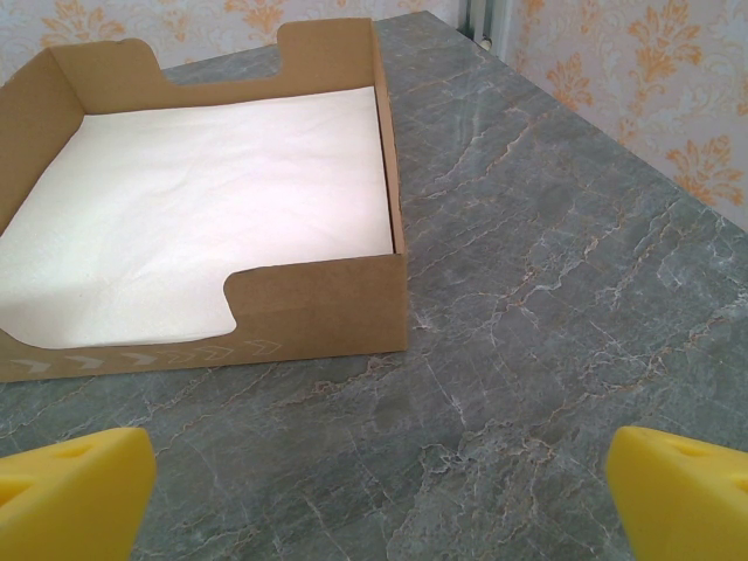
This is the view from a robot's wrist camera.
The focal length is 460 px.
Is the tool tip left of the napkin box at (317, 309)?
nope
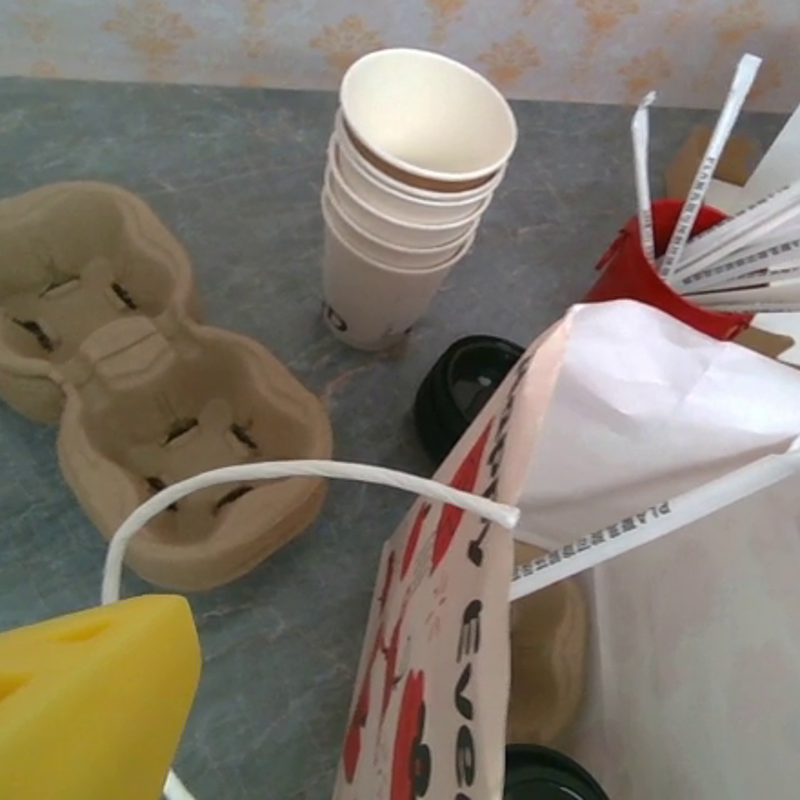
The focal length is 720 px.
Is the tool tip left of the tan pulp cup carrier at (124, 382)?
nope
